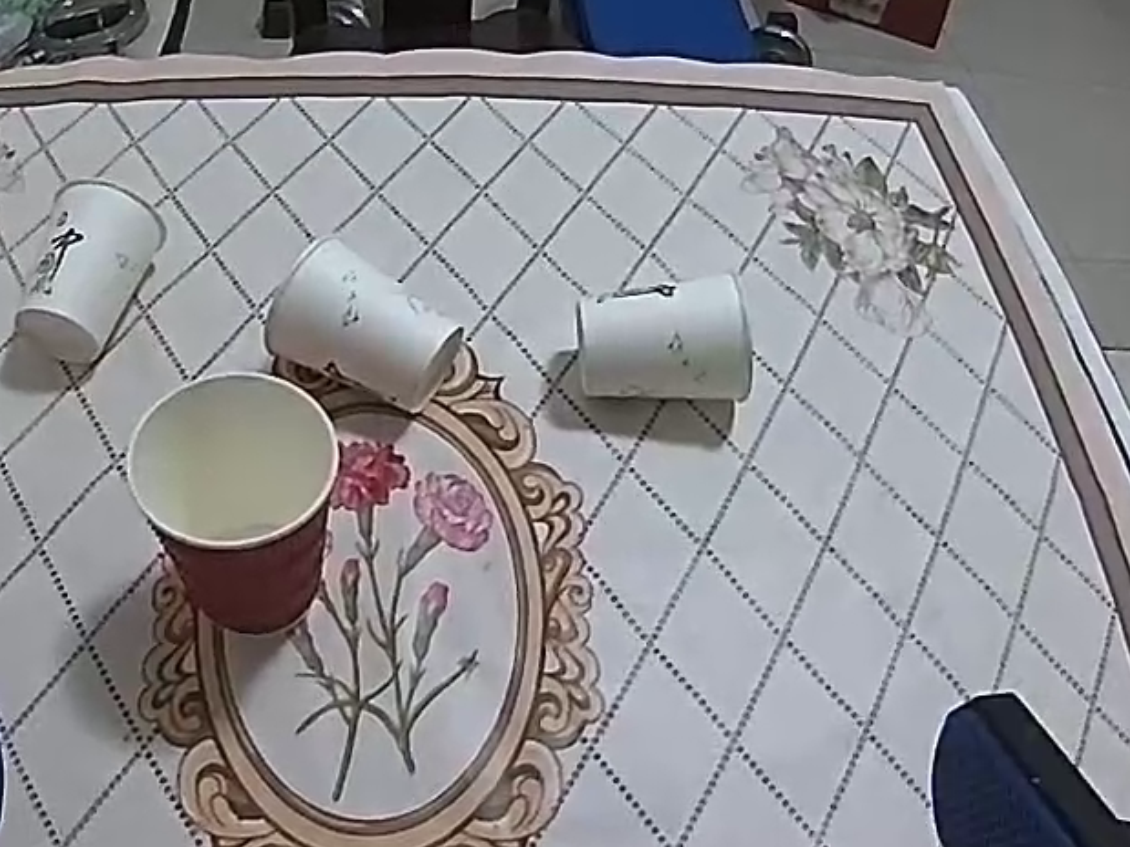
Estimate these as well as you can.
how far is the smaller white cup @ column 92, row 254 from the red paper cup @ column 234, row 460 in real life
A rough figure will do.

8 inches

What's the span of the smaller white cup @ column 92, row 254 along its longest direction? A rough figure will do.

4 inches

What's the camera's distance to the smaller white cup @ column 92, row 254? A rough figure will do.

24 inches

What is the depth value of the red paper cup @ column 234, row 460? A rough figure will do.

19 inches

